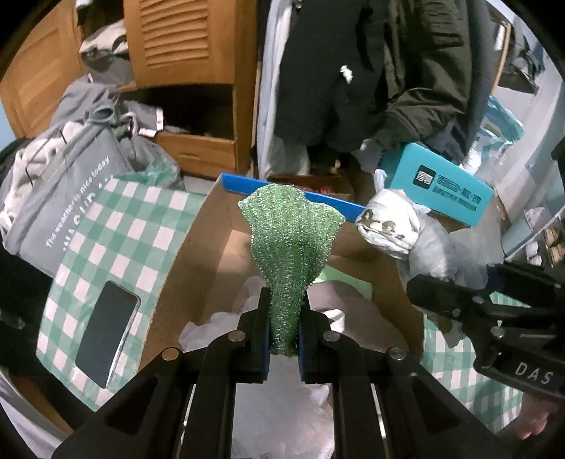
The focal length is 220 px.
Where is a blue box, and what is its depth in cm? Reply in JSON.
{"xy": [428, 179], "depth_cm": 40.6}
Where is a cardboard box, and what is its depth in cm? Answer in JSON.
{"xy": [340, 184], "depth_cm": 71.5}
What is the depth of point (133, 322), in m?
0.24
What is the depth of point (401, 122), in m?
0.36
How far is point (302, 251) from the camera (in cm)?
11.2
